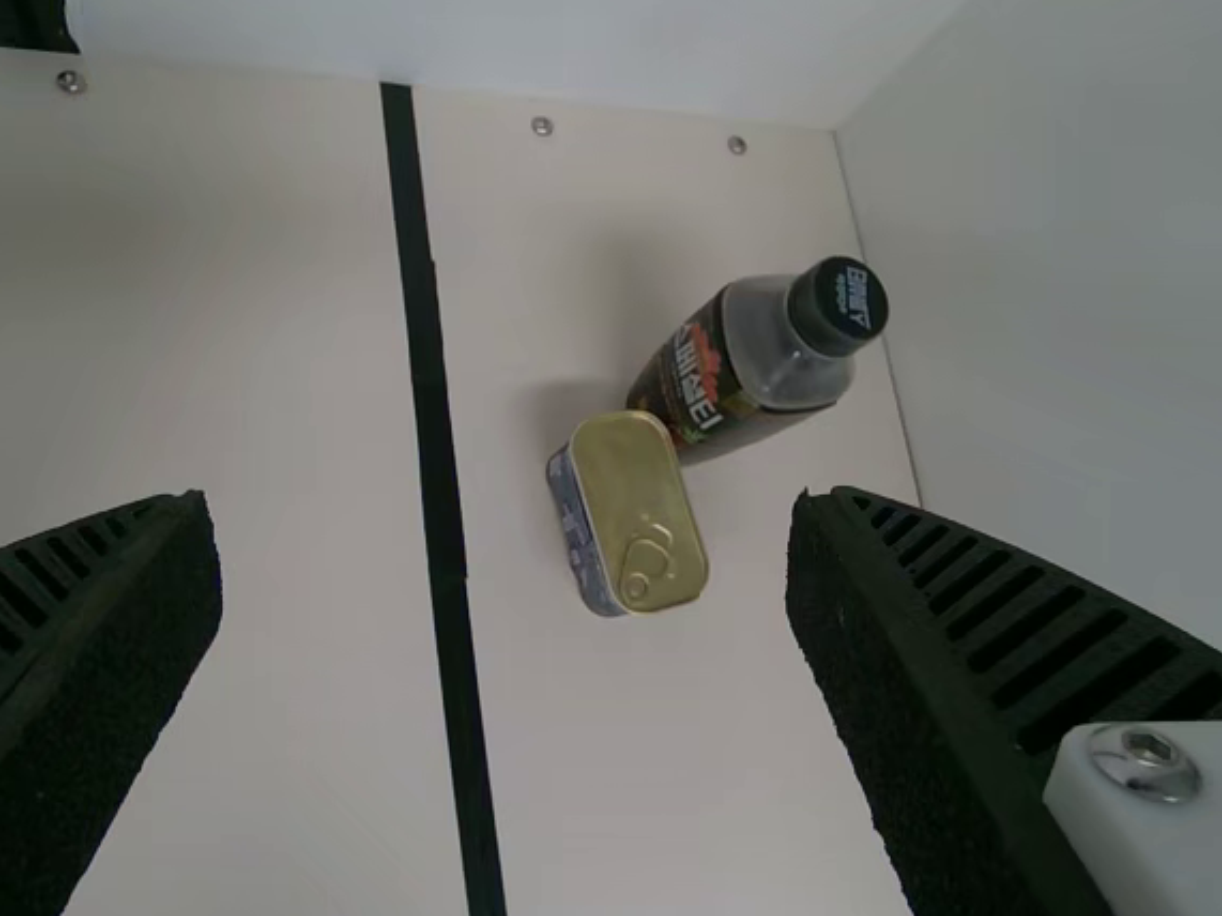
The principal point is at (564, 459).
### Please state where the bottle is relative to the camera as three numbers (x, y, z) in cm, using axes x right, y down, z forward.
(8.0, -3.7, 37.2)

